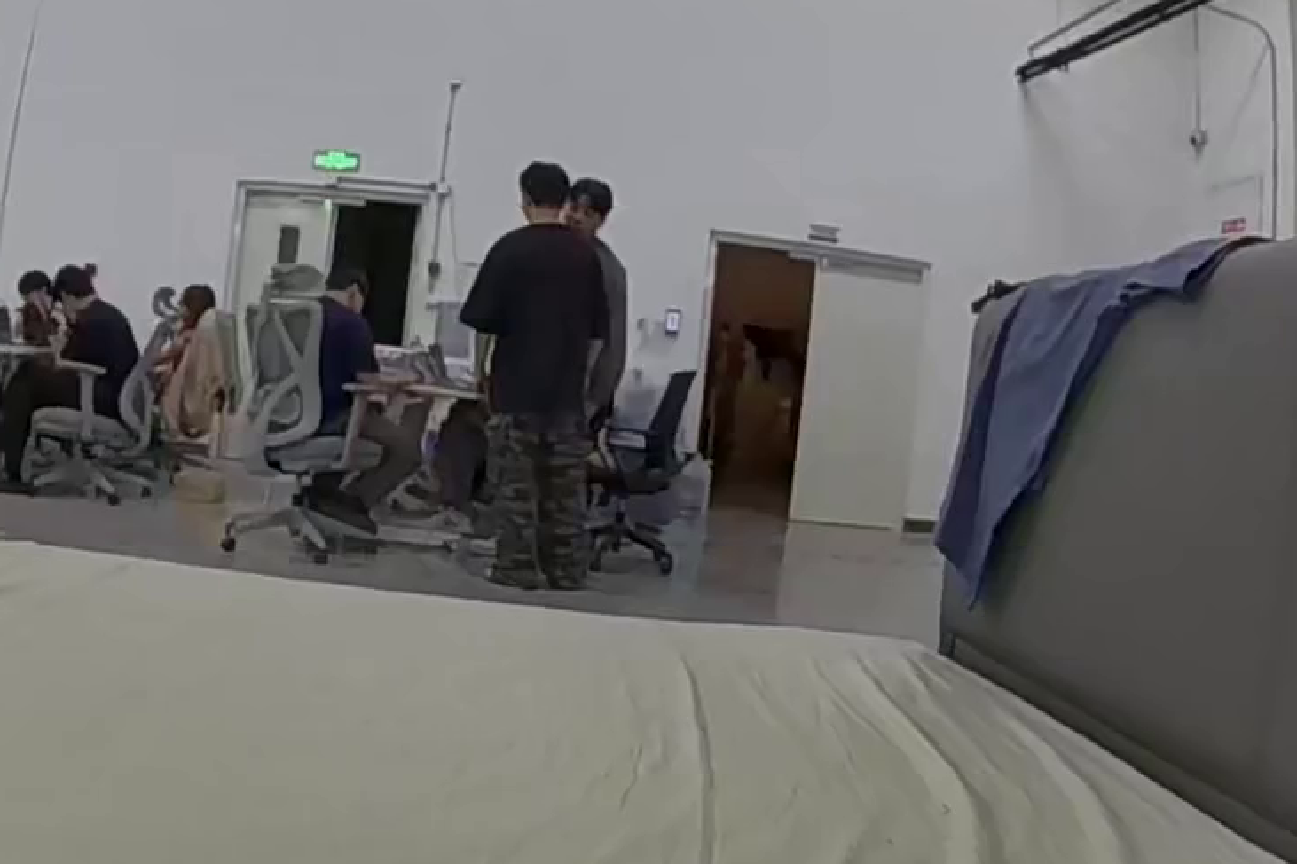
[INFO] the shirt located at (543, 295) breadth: 55.1 cm
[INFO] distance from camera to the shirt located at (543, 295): 383.1 cm
